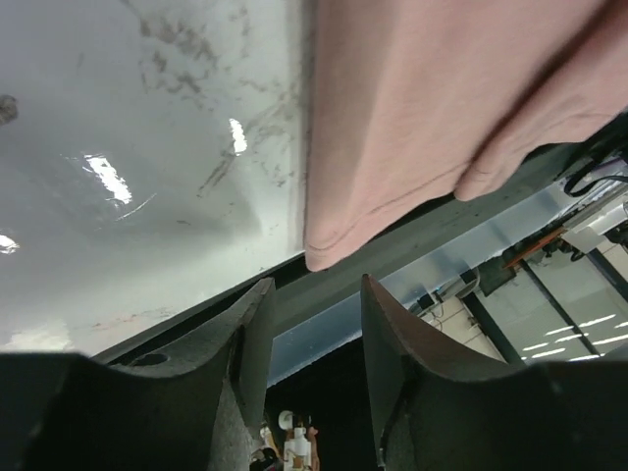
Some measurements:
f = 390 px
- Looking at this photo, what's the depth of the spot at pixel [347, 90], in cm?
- The spot at pixel [347, 90] sits about 10.2 centimetres away.
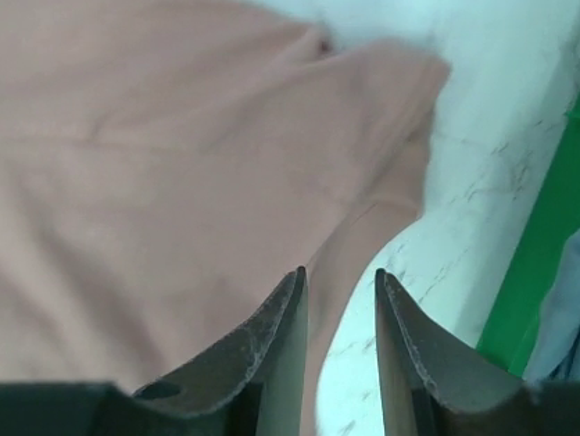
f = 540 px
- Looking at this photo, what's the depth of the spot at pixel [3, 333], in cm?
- The spot at pixel [3, 333] sits about 24.8 centimetres away.
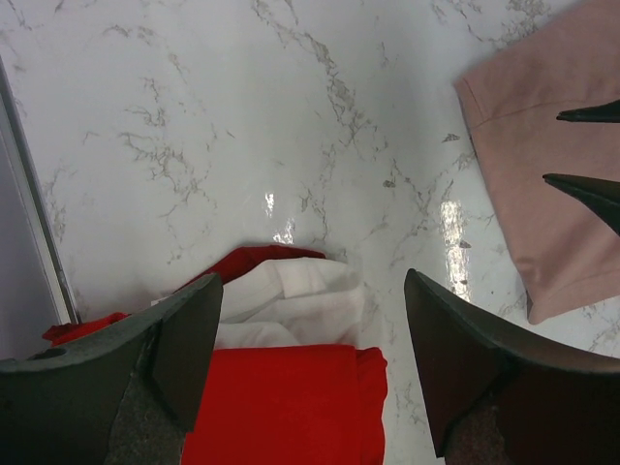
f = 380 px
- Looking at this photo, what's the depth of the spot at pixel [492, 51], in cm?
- The spot at pixel [492, 51] sits about 30.1 centimetres away.
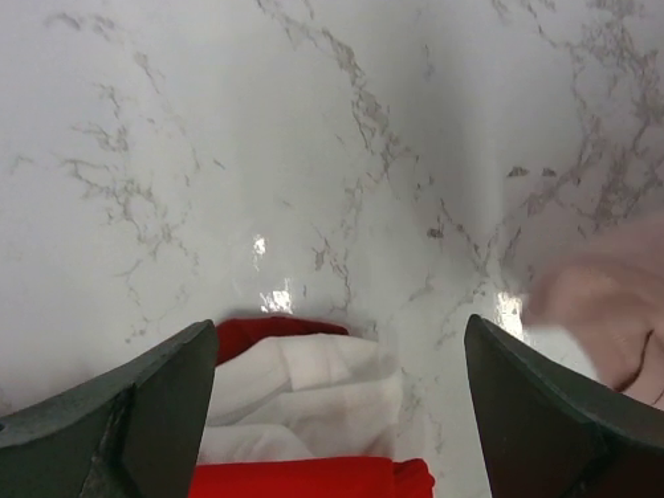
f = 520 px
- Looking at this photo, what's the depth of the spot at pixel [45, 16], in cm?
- The spot at pixel [45, 16] sits about 30.3 centimetres away.
